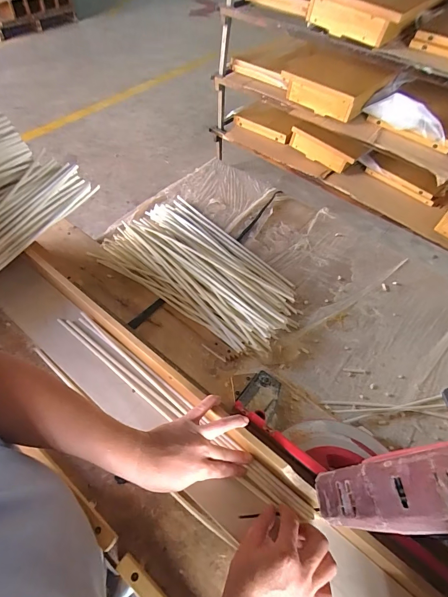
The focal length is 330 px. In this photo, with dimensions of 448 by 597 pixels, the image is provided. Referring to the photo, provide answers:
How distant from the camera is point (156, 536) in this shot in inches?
16.93

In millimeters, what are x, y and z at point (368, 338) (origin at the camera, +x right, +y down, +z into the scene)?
(341, 96, 798)

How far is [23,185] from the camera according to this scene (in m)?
0.651

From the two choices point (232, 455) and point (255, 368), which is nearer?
point (232, 455)

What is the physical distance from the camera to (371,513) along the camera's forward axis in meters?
0.248

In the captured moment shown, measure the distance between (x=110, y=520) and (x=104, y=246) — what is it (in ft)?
2.030

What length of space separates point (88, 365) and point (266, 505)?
1.143ft

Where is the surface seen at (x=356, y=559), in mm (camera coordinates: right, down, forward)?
(170, 340, 430)

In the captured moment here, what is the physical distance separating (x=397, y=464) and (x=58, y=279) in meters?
0.579

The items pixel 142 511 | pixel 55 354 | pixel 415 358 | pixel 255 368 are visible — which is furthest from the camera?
pixel 415 358

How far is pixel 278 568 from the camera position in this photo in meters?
0.357

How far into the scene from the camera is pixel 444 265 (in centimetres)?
204.8

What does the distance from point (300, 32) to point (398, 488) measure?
2019mm

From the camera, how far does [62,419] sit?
0.371 meters

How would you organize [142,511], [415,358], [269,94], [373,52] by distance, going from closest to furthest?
1. [142,511]
2. [415,358]
3. [373,52]
4. [269,94]

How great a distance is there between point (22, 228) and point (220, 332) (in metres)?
0.459

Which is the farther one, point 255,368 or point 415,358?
point 415,358

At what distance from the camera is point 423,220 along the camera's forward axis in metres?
1.789

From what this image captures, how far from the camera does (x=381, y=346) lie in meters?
0.786

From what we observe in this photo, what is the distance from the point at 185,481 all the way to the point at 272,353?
38.5cm

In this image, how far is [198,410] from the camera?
1.494ft

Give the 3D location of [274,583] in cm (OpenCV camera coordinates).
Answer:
(5.4, 30.8, 35.1)

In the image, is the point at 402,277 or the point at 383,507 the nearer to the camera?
the point at 383,507
